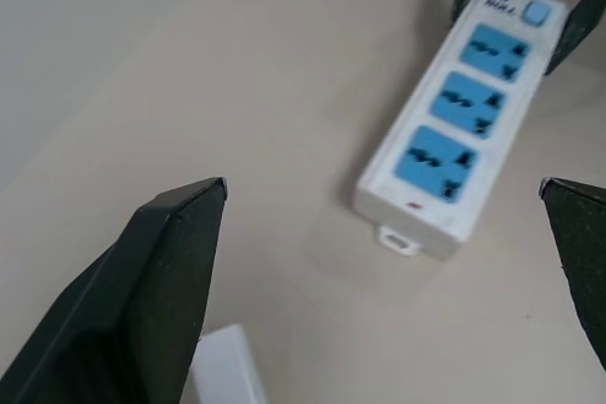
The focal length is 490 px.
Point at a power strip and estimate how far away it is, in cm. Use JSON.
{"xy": [423, 188], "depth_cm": 23.1}
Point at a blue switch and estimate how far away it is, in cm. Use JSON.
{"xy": [537, 10], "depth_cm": 28.5}
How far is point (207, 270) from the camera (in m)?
0.09
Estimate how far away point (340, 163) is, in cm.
27.8
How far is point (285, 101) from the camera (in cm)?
30.2
